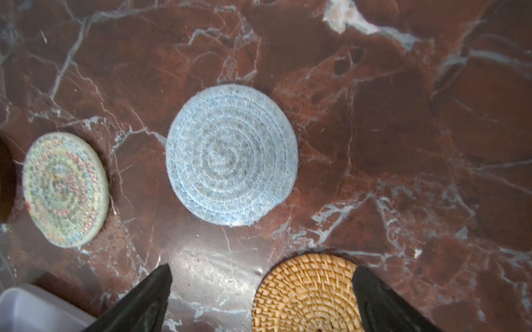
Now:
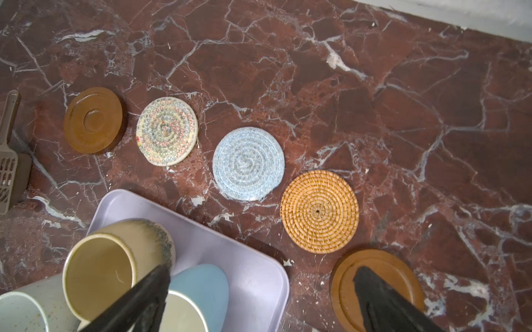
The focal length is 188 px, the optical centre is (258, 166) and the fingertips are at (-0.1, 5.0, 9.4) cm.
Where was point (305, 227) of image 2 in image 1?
out of view
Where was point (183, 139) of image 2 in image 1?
[87, 205]
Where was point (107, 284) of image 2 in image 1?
out of view
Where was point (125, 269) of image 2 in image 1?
out of view
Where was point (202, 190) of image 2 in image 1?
[131, 282]
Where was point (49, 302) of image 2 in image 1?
out of view
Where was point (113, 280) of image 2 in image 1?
out of view
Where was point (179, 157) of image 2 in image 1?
[87, 234]
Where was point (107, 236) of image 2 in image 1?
out of view
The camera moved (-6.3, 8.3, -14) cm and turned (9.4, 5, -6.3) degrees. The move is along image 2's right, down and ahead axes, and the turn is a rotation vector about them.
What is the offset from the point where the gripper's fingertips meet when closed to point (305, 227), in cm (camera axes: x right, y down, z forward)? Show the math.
Same point in image 1: out of view, so can't triangulate
Depth by eye: about 26.3 cm
Right of the camera: about 6.6 cm
Down from the camera: about 7.9 cm
From the fingertips = (right, down, depth) - fingertips = (6.6, 7.9, 26.3) - (-0.1, 5.0, 9.4) = (6.7, 2.9, 16.9) cm
Is that point where the fingertips would close? no
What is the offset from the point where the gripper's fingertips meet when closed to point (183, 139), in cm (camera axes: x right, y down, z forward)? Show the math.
Same point in image 1: (87, 205)
Lens distortion: small
With the camera's turn undone = (87, 205) rotated by (-9.4, -5, 6.3) degrees = (40, 221)
Shift in x = 40 - 183 = -143 px
Pixels from centre = 40 - 258 = -218 px
Depth = (focal length * move right - pixels from centre * move ahead) / shift = (188 * (-6.3) - (-218) * (-14)) / (-143) = (-1184.4 - 3052) / (-143) = -4236.4 / (-143) = 29.6 cm
Right of the camera: about -11.9 cm
Down from the camera: about -4.0 cm
From the fingertips = (right, down, depth) - fingertips = (-11.9, -4.0, 29.6) - (-0.1, 5.0, 9.4) = (-11.8, -9.0, 20.2) cm
Is that point where the fingertips would close? no
